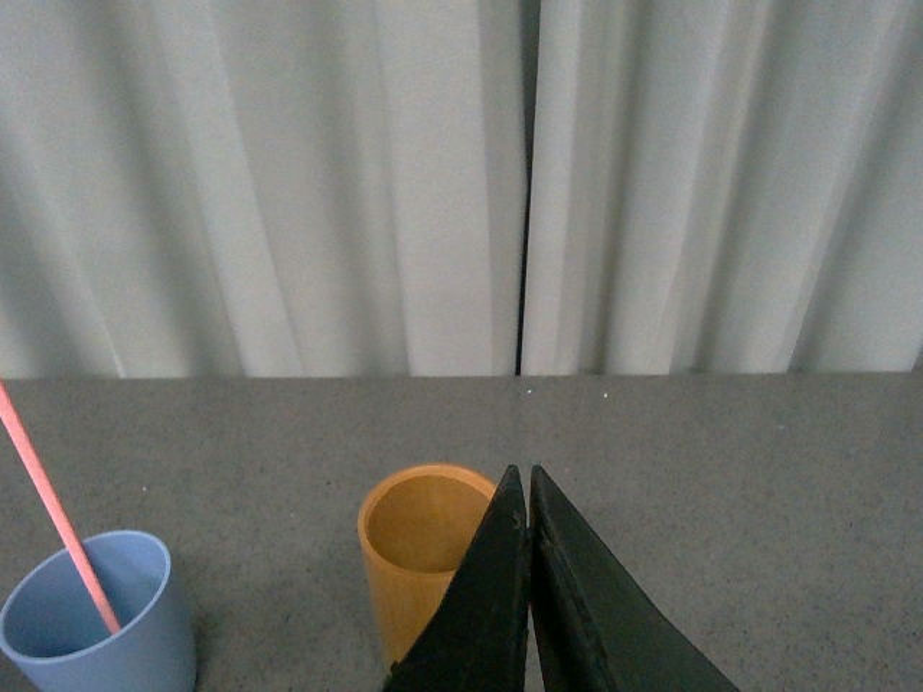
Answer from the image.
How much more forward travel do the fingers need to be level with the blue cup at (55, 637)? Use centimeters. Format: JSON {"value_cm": 11.6}
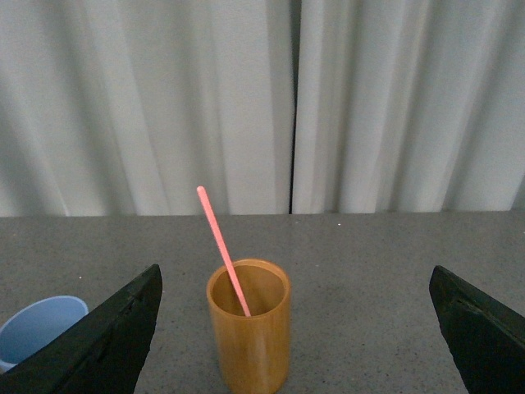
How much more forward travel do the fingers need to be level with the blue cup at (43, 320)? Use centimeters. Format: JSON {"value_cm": 15.0}
